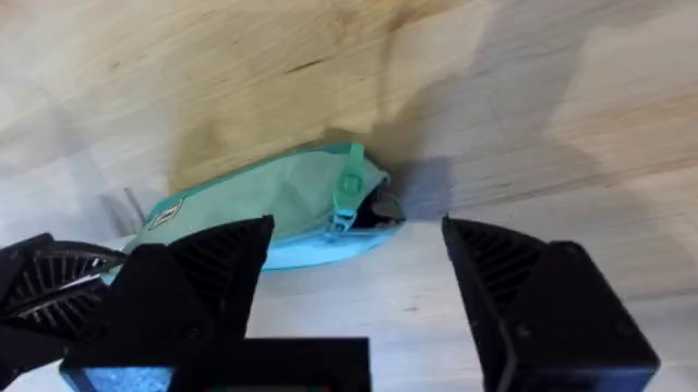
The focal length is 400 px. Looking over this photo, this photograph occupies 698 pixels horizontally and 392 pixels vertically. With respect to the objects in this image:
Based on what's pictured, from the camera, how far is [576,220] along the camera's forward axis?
27.4 cm

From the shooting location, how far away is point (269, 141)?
32.0 cm

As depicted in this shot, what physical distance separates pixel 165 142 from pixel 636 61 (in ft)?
1.157

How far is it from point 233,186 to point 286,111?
0.070m

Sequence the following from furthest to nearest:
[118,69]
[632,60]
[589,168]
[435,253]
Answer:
[118,69] > [435,253] > [589,168] > [632,60]

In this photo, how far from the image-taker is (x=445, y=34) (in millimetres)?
261

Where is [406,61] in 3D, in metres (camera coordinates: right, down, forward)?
(0.036, -0.088, 0.273)

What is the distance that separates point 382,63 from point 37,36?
0.313m

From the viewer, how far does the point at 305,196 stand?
0.250m

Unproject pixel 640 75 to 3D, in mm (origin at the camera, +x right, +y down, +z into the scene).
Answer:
(172, -69, 238)

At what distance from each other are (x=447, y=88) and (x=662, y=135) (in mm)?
133

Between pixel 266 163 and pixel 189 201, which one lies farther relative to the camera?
pixel 189 201

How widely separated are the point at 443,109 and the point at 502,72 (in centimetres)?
4.4

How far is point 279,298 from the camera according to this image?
1.205ft

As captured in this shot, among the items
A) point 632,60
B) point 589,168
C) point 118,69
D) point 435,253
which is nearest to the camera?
point 632,60

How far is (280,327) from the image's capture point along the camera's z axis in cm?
37.7

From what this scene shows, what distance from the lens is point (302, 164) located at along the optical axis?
10.53 inches

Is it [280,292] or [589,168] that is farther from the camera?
[280,292]

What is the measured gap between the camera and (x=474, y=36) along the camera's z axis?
25.7 centimetres

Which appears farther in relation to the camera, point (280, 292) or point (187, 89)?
point (280, 292)

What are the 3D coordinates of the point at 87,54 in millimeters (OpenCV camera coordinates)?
(-230, -117, 344)

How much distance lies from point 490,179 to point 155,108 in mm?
279

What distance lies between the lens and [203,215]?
291mm
